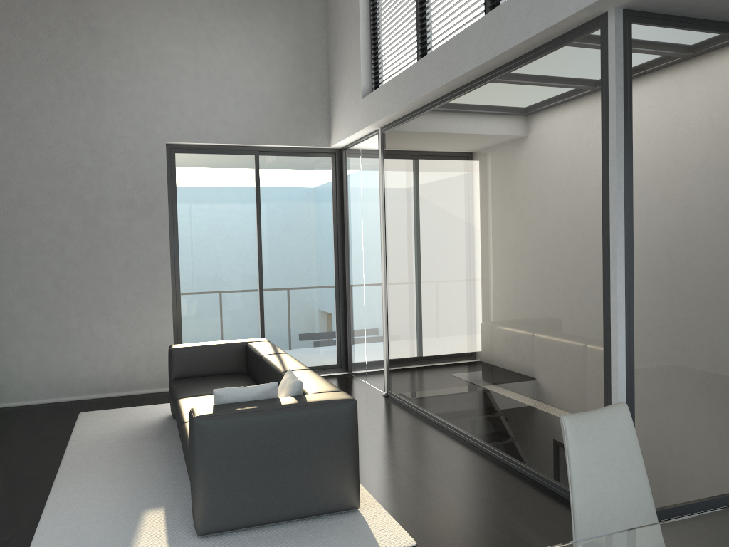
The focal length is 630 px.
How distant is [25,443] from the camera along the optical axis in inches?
202

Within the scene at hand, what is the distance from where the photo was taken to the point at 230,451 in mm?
3333

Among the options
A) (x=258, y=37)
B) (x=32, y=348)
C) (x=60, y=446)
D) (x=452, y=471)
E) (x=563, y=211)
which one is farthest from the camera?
(x=258, y=37)

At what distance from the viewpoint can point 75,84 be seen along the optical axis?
6.50 meters

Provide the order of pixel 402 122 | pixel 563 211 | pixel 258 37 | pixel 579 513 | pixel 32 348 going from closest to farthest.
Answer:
1. pixel 579 513
2. pixel 563 211
3. pixel 402 122
4. pixel 32 348
5. pixel 258 37

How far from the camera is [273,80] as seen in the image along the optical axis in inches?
283

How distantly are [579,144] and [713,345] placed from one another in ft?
4.40

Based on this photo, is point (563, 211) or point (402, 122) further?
point (402, 122)

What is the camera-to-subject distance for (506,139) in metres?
4.19

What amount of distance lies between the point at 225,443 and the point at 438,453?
6.09 ft

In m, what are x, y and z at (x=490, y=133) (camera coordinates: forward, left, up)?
(4.37, -0.87, 0.97)

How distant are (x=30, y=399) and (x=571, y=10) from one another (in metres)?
6.11

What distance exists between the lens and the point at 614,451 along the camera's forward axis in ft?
6.79

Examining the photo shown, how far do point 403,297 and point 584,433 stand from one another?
12.9ft

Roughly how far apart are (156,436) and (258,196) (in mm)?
3082

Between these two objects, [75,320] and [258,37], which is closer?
[75,320]

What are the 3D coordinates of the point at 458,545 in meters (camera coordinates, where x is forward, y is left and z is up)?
(3.20, -0.48, -1.38)

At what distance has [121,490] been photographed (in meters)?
4.03

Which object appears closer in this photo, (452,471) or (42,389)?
(452,471)

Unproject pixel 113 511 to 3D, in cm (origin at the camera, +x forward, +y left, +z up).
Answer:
(370, 147, -140)

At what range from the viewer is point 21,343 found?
641cm

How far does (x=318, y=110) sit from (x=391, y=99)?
1.94 metres

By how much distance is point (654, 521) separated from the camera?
6.91 ft
